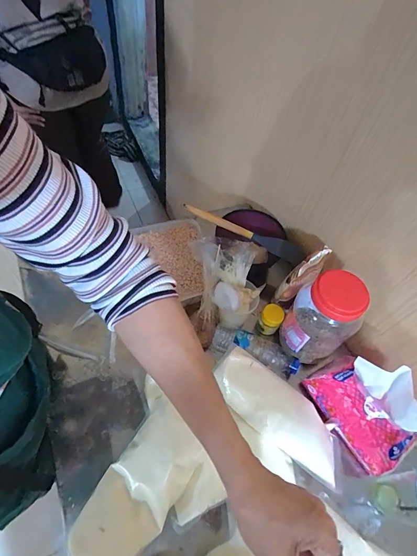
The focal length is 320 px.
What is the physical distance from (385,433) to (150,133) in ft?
7.185

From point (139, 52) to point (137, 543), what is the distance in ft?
7.720

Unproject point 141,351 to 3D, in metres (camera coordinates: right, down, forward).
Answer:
(-0.066, 0.072, 0.312)

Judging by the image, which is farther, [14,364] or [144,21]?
[144,21]

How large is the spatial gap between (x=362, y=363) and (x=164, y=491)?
1.175ft

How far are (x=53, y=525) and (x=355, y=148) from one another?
126.1 cm

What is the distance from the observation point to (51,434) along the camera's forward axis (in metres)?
0.540

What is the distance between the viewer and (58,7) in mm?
907

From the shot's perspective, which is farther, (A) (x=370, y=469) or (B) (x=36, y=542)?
(B) (x=36, y=542)

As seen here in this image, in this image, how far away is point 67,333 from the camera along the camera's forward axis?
628 mm

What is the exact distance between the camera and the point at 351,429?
1.847 feet

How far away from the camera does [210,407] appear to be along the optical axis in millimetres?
281

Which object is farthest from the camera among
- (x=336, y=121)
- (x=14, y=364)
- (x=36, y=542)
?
(x=36, y=542)

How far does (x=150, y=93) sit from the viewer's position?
7.688ft

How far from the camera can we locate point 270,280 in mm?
731

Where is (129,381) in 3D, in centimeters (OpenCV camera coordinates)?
(-15.0, 19.7, 60.3)

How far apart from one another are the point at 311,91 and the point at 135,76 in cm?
183.1

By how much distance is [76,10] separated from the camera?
960 mm

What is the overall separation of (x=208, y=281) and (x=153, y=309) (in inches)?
12.43

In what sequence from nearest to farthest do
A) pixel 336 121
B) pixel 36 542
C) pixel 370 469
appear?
pixel 370 469
pixel 336 121
pixel 36 542

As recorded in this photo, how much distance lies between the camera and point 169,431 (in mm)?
509

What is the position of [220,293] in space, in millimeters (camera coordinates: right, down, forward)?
(22, 29, 587)

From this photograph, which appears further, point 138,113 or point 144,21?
point 138,113
